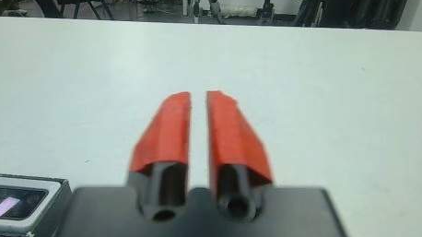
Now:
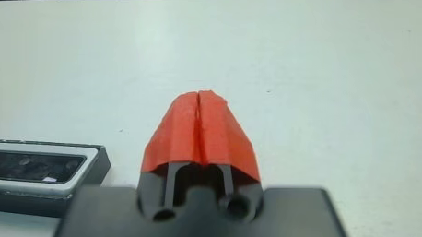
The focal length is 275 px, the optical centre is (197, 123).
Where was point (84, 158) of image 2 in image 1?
[46, 192]
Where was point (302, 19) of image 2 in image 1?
[269, 53]
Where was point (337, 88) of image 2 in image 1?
[296, 123]
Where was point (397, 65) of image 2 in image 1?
[350, 103]
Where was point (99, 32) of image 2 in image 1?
[72, 55]
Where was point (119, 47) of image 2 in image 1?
[92, 72]
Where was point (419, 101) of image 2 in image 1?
[367, 138]
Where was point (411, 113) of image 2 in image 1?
[359, 150]
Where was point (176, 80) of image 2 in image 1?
[146, 110]
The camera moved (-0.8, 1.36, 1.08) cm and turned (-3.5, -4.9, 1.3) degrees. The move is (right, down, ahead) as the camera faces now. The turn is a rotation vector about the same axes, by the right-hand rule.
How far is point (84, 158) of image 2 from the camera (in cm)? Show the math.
Same point in image 1: (46, 192)
Lens distortion: small
Without the rotation = (46, 192) rotated by (3.5, 4.9, -1.3) degrees = (78, 175)
Disparity in y = 175 - 158 = 17 px
Pixels from centre = 175 - 123 = 52 px
Depth = (focal length * move down - pixels from centre * move ahead) / disparity = (275 * 1.36 - 52 * 1.08) / 17 = (374 - 56.16) / 17 = 317.84 / 17 = 18.7 cm
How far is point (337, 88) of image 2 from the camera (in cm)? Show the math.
Same point in image 1: (296, 123)
Lens distortion: small
Without the rotation = (296, 123) rotated by (3.5, 4.9, -1.3) degrees = (324, 103)
Disparity in y = 103 - 88 = 15 px
Pixels from centre = 103 - 123 = -20 px
Depth = (focal length * move down - pixels from centre * move ahead) / disparity = (275 * 1.36 - (-20) * 1.08) / 15 = (374 - (-21.6)) / 15 = 395.6 / 15 = 26.4 cm
